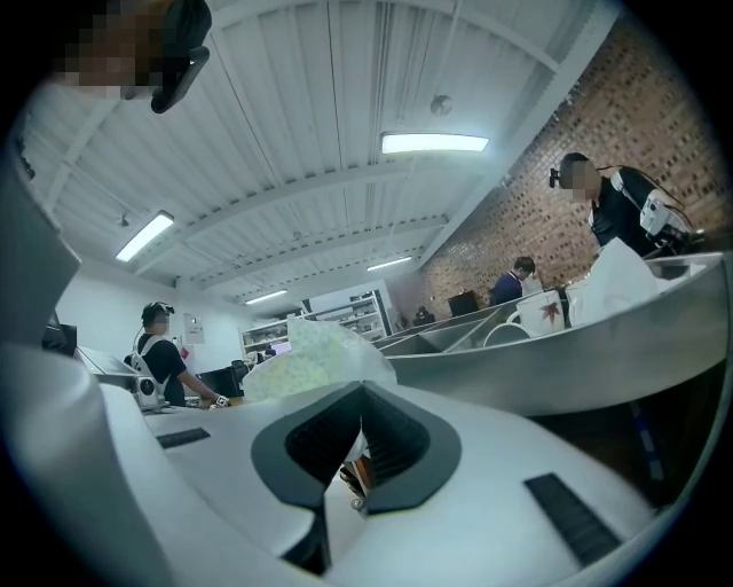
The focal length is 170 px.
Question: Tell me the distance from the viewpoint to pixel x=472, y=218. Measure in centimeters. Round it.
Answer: 251 cm.

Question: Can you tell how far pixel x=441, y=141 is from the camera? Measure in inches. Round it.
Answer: 47 in.

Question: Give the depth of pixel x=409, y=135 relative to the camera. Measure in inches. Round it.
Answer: 44 in.

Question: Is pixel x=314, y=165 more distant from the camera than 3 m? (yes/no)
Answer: No.

